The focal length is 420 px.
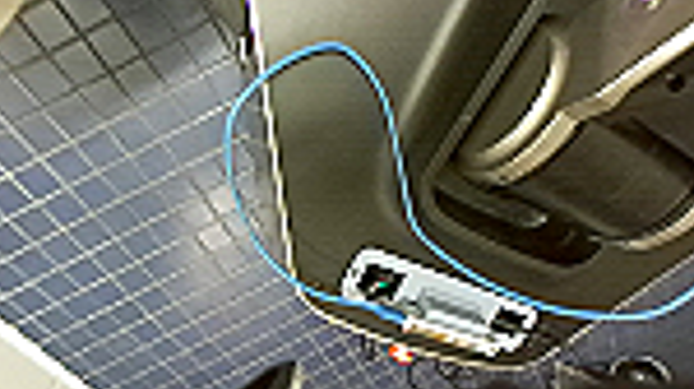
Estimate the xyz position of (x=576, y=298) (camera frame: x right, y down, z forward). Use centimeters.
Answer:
(25.1, 11.4, 44.1)

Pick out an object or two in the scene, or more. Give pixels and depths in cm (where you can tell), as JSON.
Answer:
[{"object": "small white box", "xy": [441, 303], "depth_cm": 38.2}, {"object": "blue cable", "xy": [229, 159]}]

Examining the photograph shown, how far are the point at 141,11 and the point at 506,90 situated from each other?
472mm

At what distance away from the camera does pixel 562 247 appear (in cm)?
40.8

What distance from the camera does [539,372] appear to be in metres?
1.021

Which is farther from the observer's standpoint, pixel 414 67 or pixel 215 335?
pixel 215 335

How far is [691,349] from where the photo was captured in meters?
1.105

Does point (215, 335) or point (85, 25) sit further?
point (215, 335)

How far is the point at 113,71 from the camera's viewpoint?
55.8 centimetres

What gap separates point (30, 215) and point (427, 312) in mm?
594

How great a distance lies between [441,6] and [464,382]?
0.914 m

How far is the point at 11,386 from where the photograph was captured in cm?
63.3

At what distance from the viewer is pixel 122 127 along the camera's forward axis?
58.7cm

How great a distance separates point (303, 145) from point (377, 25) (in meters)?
0.101

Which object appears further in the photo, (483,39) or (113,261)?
(113,261)

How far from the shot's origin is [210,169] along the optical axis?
63.4 centimetres

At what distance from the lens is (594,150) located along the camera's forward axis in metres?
0.265

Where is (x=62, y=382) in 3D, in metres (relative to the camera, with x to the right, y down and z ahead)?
(-0.496, 0.327, 0.711)
